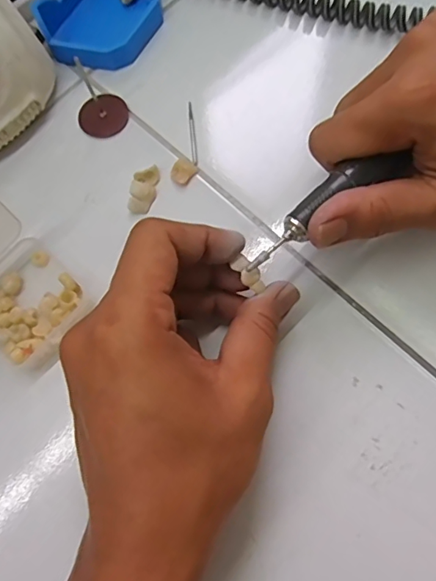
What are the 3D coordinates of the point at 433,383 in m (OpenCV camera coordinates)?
(0.108, 0.047, 0.243)

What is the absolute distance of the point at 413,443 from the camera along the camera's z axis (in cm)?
23.5

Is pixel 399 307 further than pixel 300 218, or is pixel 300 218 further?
pixel 399 307

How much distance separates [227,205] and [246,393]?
12.6 cm

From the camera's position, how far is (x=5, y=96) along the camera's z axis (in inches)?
10.74

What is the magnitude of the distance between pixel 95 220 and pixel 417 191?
0.565ft

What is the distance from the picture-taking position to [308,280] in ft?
0.86

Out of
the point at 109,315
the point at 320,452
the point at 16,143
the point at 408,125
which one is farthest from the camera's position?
the point at 16,143

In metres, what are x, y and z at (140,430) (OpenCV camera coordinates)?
(-0.028, 0.051, 0.175)

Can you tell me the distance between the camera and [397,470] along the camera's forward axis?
23.2 cm

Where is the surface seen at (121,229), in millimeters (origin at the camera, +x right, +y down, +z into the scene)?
(-56, -35, 279)

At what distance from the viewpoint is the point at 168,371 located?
179 mm

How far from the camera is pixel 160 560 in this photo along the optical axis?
0.17m

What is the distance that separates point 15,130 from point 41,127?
22mm

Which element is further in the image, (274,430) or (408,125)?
(274,430)

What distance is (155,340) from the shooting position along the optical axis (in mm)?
179

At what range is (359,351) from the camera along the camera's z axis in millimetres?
251

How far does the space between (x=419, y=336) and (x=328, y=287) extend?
53 mm

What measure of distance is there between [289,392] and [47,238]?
0.516 feet

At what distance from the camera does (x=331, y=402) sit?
0.24 meters

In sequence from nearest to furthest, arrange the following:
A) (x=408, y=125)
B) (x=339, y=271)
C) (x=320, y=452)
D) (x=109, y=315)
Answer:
1. (x=109, y=315)
2. (x=408, y=125)
3. (x=320, y=452)
4. (x=339, y=271)

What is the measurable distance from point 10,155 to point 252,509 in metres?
0.24

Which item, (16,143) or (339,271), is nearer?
(339,271)
